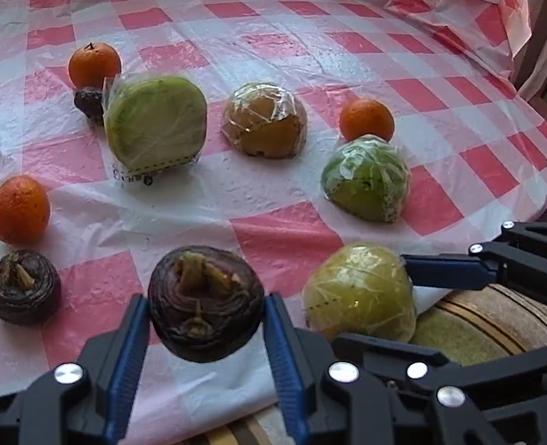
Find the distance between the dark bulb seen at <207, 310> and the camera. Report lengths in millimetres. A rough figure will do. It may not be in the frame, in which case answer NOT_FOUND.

110

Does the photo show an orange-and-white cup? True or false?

false

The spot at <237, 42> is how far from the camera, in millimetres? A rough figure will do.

353

